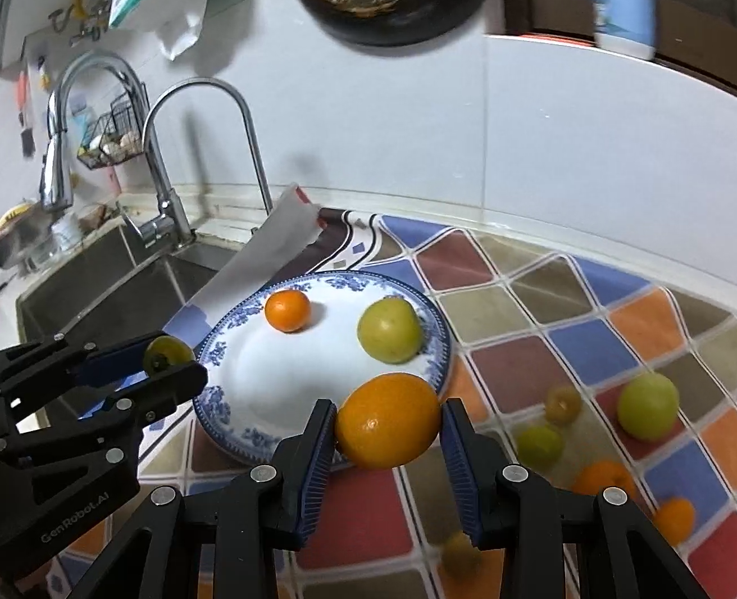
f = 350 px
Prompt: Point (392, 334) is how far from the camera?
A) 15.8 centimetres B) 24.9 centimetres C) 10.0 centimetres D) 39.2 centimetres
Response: B) 24.9 centimetres

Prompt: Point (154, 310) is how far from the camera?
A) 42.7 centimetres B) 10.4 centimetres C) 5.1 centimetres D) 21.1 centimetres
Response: A) 42.7 centimetres

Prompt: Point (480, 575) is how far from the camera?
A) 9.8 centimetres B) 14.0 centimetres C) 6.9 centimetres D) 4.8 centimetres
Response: B) 14.0 centimetres

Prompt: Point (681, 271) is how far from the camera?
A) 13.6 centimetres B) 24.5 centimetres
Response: B) 24.5 centimetres

